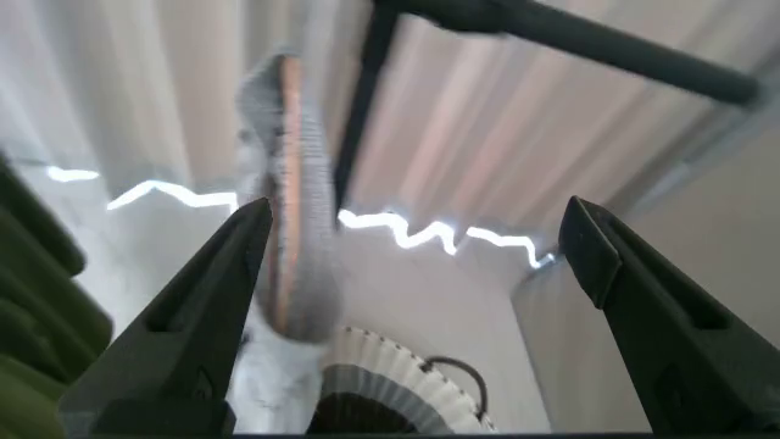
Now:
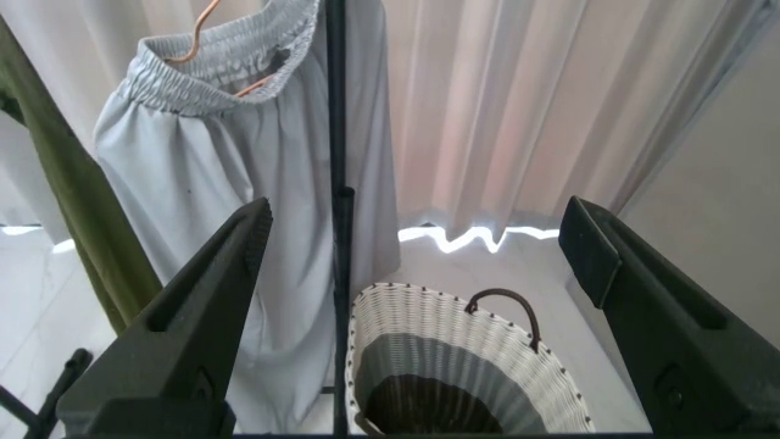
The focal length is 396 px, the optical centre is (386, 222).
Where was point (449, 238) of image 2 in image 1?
[409, 233]
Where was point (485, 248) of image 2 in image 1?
[442, 247]
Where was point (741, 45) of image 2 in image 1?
[737, 117]
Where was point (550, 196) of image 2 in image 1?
[520, 205]
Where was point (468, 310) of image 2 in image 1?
[423, 368]
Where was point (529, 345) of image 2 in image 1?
[474, 413]
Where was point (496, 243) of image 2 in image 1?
[455, 244]
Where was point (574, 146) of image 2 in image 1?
[552, 170]
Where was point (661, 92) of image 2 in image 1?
[649, 138]
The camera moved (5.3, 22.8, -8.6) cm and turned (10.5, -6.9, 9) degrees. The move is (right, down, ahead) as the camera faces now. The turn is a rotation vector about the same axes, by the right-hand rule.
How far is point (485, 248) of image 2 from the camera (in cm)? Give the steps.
Same point in image 1: (442, 247)
Lens distortion: small
With the camera's turn undone = (442, 247) rotated by (-10.5, 6.9, -9) degrees = (503, 309)
Parallax in y = 309 − 248 = 61 px
Pixels from centre = 309 − 222 = 87 px
Depth = (focal length × move down − pixels from centre × move ahead) ÷ parallax = (396 × 22.8 − 87 × (-8.6)) ÷ 61 = (9028.8 − (-748.2)) ÷ 61 = 9777 ÷ 61 = 160.3 cm
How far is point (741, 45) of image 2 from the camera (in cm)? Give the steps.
Same point in image 1: (737, 117)
Lens distortion: too large to triangulate
Depth by eye ≈ 104.4 cm
